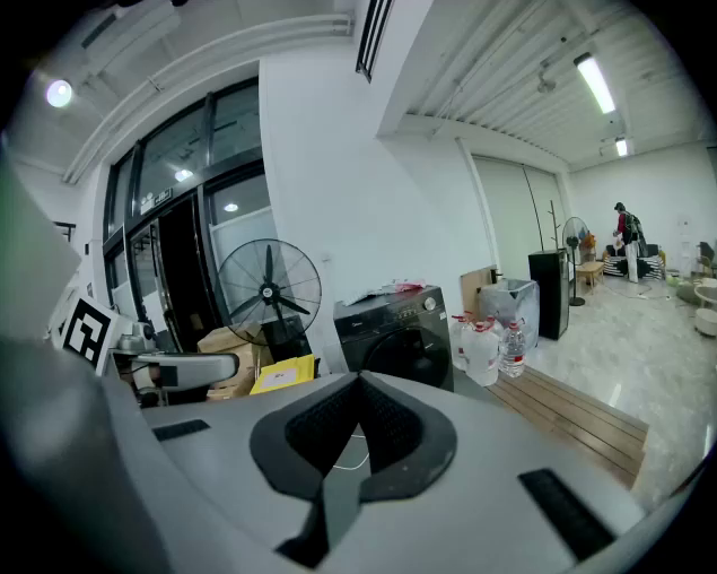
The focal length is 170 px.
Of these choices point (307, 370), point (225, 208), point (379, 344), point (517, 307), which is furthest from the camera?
point (225, 208)

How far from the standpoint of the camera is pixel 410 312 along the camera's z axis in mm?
802

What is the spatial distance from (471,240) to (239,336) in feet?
7.89

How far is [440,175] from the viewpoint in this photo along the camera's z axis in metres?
1.56

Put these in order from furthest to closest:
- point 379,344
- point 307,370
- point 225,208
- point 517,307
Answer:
point 225,208
point 517,307
point 307,370
point 379,344

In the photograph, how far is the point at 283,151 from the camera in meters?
1.30

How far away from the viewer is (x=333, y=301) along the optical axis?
147.7cm

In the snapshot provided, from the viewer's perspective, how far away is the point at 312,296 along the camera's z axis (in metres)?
1.25

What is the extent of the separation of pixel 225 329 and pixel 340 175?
1.82 meters

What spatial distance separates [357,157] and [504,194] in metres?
2.22

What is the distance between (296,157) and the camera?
1.33m

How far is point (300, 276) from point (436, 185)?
162.6 centimetres

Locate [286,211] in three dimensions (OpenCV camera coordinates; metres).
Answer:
(-0.631, -0.657, 1.358)

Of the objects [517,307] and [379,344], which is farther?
[517,307]

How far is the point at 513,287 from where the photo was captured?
151.0 centimetres

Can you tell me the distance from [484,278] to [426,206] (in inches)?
41.44

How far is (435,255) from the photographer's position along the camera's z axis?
5.238 ft

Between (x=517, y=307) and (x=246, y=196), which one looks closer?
(x=517, y=307)

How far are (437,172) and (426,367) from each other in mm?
1894

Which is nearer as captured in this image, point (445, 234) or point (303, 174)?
point (303, 174)

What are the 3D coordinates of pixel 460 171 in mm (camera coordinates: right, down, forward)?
(1183, -1359, 1594)

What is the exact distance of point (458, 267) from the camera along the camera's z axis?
1648 millimetres

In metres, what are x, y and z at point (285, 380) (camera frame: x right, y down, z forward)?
(-0.424, 0.536, 0.867)
